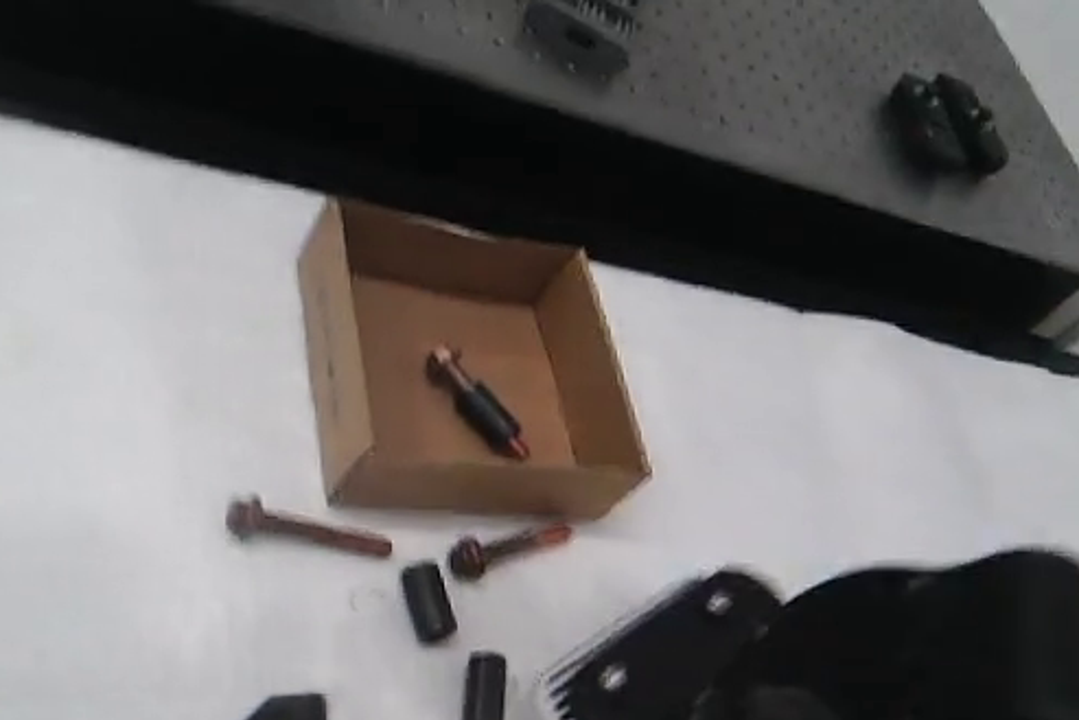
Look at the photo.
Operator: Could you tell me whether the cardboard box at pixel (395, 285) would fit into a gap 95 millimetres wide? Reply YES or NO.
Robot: NO
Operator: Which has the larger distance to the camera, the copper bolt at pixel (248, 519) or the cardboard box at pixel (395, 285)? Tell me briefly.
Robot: The cardboard box, I'd say.
